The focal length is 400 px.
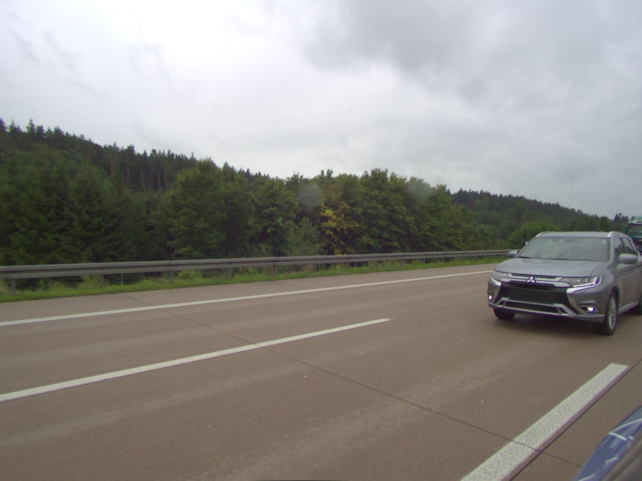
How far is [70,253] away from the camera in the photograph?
37.5m

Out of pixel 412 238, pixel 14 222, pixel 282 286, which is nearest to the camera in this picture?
pixel 282 286

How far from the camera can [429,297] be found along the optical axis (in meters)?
10.2

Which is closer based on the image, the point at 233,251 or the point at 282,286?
the point at 282,286

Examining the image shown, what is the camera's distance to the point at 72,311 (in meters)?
7.69

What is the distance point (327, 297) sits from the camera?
978cm

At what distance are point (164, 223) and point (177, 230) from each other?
9.13 metres

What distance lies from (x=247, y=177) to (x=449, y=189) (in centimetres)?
4162

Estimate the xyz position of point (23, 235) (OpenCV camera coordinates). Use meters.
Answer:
(-27.68, -0.47, 35.74)

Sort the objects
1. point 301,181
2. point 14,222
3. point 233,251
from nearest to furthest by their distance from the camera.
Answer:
point 14,222 → point 233,251 → point 301,181

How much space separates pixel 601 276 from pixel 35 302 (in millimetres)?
11073

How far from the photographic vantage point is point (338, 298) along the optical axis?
963cm

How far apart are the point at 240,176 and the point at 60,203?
1899cm

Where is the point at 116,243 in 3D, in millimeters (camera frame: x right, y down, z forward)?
(-21561, 255, 40993)

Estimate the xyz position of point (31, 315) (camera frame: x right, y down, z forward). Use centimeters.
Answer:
(-533, 134, 712)

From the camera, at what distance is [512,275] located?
695 cm

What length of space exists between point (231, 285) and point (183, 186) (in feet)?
110

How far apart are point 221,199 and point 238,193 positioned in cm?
432

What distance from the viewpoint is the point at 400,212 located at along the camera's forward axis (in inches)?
2534

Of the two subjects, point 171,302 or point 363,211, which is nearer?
point 171,302

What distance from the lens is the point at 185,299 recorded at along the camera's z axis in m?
9.35

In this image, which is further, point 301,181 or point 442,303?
point 301,181

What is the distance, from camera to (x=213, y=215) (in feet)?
141
